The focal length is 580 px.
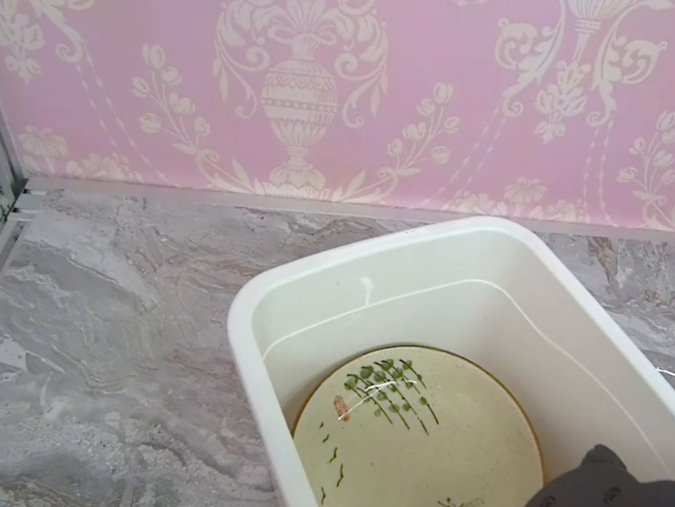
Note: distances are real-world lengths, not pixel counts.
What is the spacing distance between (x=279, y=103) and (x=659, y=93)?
415mm

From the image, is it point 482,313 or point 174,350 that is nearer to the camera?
point 482,313

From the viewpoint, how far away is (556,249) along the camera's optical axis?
682mm

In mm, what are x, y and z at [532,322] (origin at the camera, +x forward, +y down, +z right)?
(420, 48, 146)

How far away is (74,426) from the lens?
49.0 centimetres

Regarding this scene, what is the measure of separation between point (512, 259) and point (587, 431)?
0.409 ft

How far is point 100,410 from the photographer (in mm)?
501

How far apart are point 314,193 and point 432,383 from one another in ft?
1.089

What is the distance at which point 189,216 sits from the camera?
0.667m

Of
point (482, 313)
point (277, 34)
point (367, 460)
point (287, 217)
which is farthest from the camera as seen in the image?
point (287, 217)

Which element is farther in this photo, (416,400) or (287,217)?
(287,217)

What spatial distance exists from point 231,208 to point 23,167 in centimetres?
23.8

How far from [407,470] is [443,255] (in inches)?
5.87

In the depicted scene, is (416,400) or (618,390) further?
(416,400)

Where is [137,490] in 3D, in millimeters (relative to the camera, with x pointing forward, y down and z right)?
(457, 169, -149)

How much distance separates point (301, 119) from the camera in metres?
0.655

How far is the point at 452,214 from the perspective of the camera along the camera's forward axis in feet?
2.350

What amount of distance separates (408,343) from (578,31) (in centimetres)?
35.0

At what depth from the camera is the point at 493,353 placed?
0.464 m

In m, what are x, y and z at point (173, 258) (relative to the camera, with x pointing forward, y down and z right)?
(0.622, 0.006, -0.164)

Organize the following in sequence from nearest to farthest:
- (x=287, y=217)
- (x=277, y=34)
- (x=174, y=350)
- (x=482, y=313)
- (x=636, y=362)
(x=636, y=362) < (x=482, y=313) < (x=174, y=350) < (x=277, y=34) < (x=287, y=217)

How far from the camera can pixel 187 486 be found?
0.460 m

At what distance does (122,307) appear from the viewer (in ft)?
1.881
